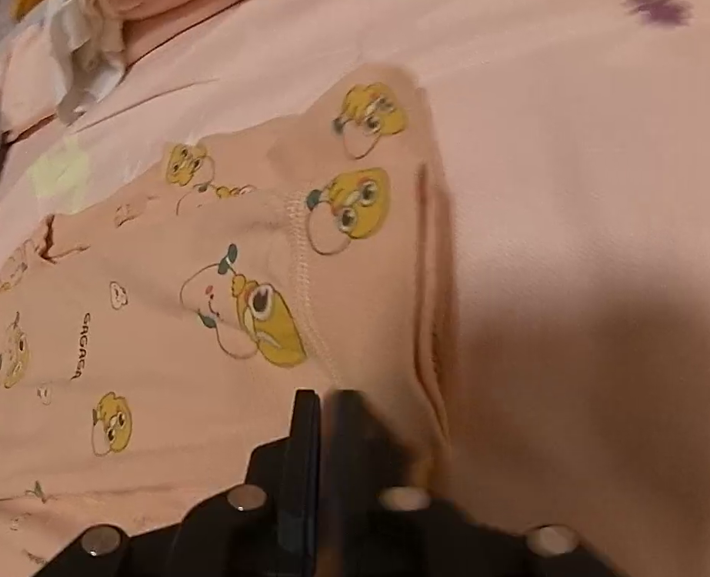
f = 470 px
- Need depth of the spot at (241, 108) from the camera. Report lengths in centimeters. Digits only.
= 20.6
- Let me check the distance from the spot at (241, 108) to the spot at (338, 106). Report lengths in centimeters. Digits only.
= 6.8
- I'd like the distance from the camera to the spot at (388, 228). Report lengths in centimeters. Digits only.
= 13.0
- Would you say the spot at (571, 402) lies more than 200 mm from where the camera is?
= No
